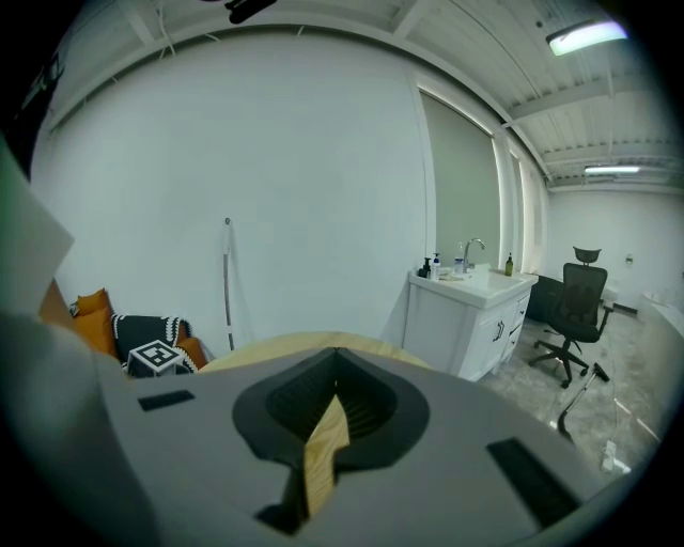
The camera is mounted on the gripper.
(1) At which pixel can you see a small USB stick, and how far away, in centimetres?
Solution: No small USB stick in view, so I can't say.
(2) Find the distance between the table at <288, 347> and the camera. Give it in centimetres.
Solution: Estimated at 42.8 cm.
